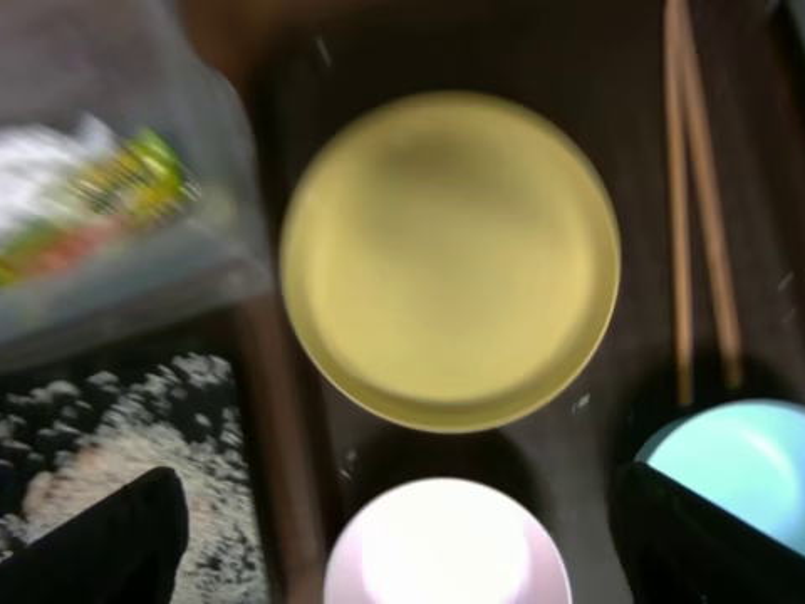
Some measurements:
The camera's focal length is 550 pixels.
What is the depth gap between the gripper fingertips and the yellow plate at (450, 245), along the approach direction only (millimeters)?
The gripper's remaining advance to be level with the yellow plate at (450, 245) is 229 millimeters.
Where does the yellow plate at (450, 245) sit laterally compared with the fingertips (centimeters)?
Laterally, the yellow plate at (450, 245) lies away from the gripper tips by 3.4 centimeters to the right.
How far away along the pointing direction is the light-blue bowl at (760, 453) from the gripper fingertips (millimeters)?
Counting only the direction the gripper points, the light-blue bowl at (760, 453) is ahead of the jaw tips by 154 millimeters.
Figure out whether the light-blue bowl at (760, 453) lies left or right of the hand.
To center on the light-blue bowl at (760, 453), the arm must translate right.
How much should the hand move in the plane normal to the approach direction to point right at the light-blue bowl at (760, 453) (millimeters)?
To line the gripper up with the light-blue bowl at (760, 453) in its own frame, it should move 198 millimeters to the right and 128 millimeters down.
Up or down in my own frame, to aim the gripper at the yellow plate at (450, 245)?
In the gripper frame, pointing straight at the yellow plate at (450, 245) requires the gripper to move down.
